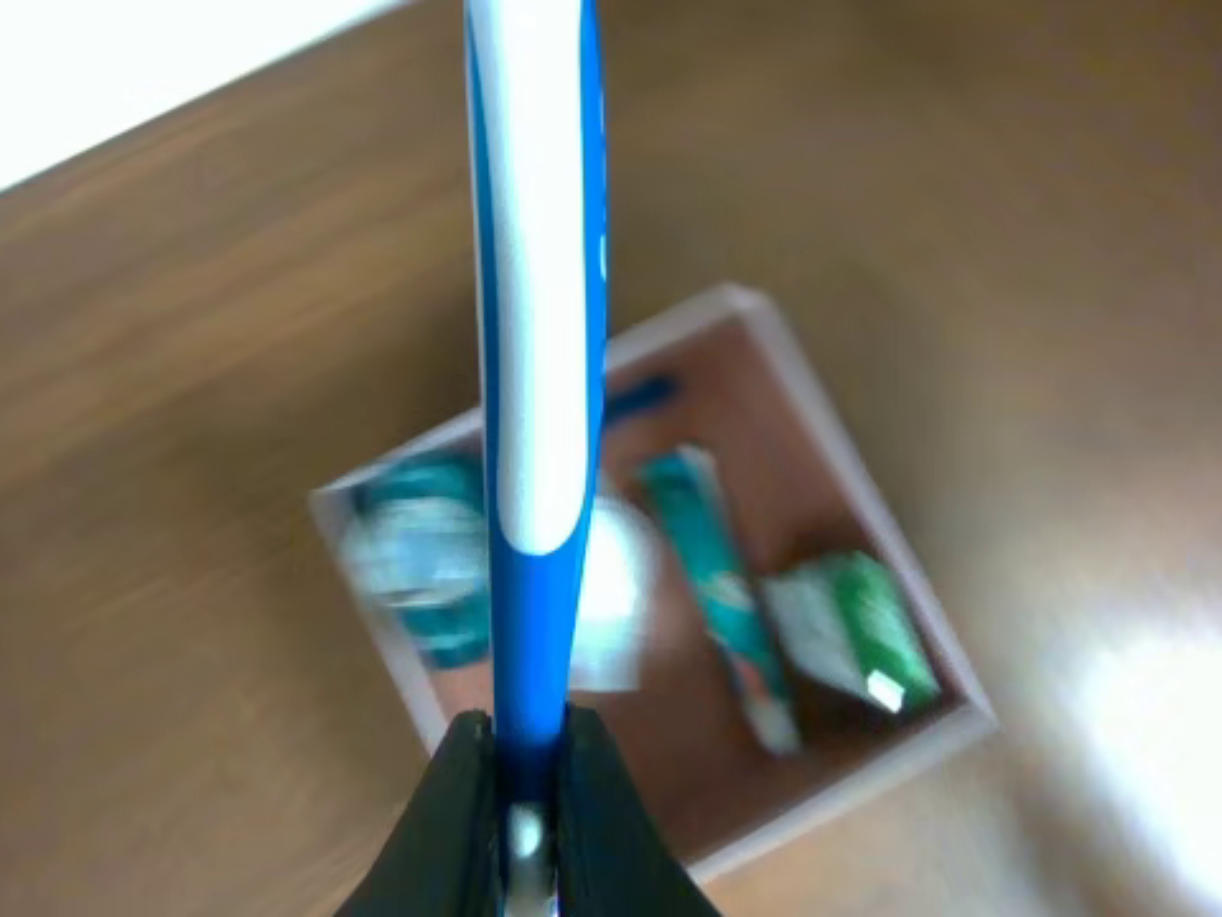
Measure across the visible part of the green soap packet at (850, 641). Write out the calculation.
Actual size: about 5.8 cm
Edges: (816, 560), (876, 703)
Size in pixels = sqrt((876 - 816)^2 + (703 - 560)^2) = 155 px
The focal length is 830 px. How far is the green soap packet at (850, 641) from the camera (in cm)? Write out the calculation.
Distance = focal length * actual size / size in pixels = 830 * 5.8 / 155 = 31.1 cm
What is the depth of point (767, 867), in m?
0.389
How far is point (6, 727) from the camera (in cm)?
39.9
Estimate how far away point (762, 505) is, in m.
0.413
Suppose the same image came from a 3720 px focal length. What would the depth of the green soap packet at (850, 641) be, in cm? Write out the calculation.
Distance = focal length * actual size / size in pixels = 3720 * 5.8 / 155 = 139.2 cm
